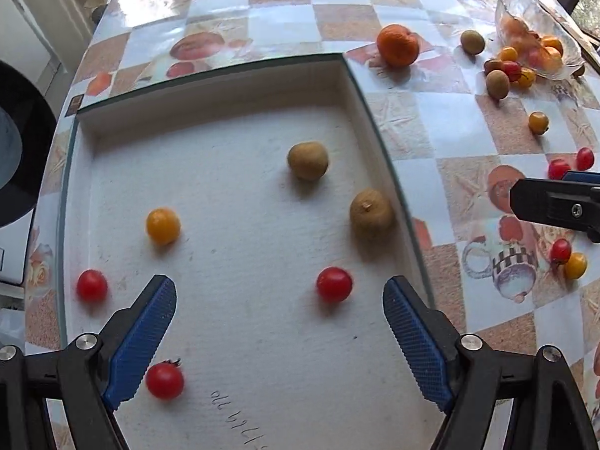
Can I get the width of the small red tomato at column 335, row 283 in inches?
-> 0.8 inches
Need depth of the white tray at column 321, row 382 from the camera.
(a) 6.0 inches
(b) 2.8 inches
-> a
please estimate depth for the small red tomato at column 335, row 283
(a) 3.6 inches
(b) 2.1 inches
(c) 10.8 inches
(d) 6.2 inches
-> d
